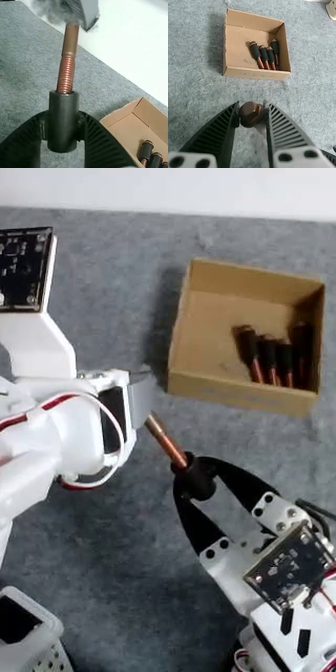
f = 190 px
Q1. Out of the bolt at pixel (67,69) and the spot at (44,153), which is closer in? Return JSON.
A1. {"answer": "bolt at pixel (67,69)"}

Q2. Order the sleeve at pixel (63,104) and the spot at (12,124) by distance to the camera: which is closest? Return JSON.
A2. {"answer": "sleeve at pixel (63,104)"}

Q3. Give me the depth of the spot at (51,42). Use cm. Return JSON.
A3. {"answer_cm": 58.6}

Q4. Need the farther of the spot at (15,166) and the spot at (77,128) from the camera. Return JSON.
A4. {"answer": "spot at (77,128)"}

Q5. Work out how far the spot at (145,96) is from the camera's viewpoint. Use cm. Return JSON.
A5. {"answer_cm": 52.4}

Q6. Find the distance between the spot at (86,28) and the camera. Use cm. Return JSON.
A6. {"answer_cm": 12.0}

